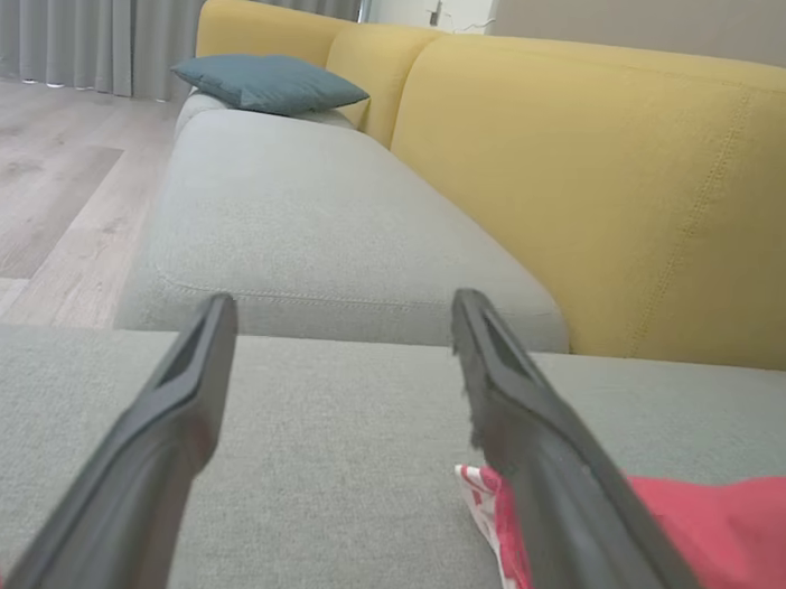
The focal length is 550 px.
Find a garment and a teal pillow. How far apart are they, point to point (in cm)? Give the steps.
Garment: at (785, 571), depth: about 24.0 cm
Teal pillow: at (273, 84), depth: about 164.3 cm
Difference across the image: about 78.6 cm
Depth difference = 164.3 - 24.0 = 140.3 cm
Total distance = sqrt(difference across the image^2 + depth difference^2) = sqrt(78.6^2 + 140.3^2) = 160.8 cm
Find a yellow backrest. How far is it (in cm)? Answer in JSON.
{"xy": [671, 177], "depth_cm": 64.0}
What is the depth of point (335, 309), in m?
0.622
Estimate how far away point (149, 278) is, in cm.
61.5
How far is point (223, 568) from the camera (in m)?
0.246
